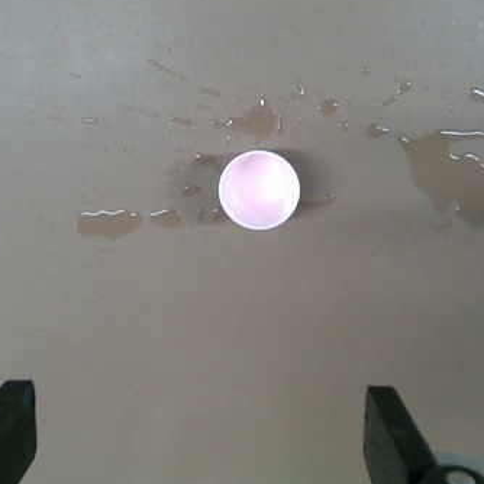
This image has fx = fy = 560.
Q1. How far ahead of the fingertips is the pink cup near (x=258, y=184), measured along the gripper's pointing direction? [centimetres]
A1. 41.1 cm.

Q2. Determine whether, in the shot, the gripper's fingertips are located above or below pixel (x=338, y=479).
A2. The gripper's fingertips appear above pixel (x=338, y=479) in the shot.

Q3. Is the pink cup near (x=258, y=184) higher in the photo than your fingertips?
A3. Yes.

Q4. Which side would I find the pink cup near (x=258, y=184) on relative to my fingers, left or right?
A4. Right, no doubt.

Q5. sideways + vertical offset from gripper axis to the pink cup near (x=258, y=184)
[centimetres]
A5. You'd move 3.2 cm to the right and 4.7 cm up.

